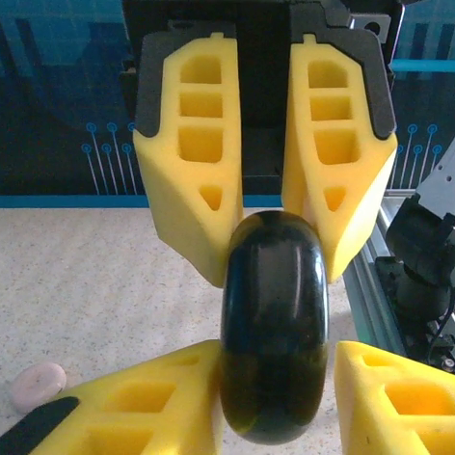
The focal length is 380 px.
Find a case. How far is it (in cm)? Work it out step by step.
Pixel: (275, 281)
Edge pixels: (221, 326), (328, 328)
Apparent size = √((328 - 221)² + (328 - 326)²) = 107 px
Real size ≈ 2.0 cm
Depth = focal length × real size / apparent size = 380 × 2.0 / 107 = 7.1 cm
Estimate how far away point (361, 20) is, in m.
0.133
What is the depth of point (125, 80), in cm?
13.5
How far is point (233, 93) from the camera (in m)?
0.095
